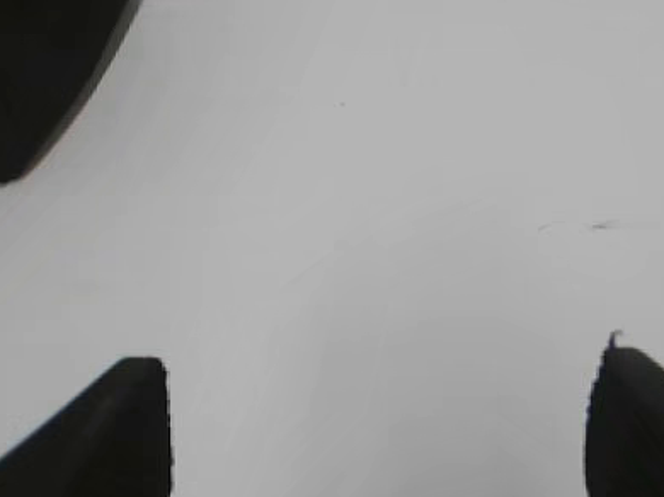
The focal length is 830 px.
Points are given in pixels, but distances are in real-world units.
Euclidean distance point 366,240 to point 448,55: 10.7cm
distant one of point 329,101, point 368,365: point 329,101
closer one (point 417,359, point 448,55): point 417,359
lens-to-point 477,395 distance: 30.2cm
point 554,85 camera distance: 37.3cm
3D dist point 417,359 to point 329,101: 13.0cm
point 366,240 observed depth: 33.7cm
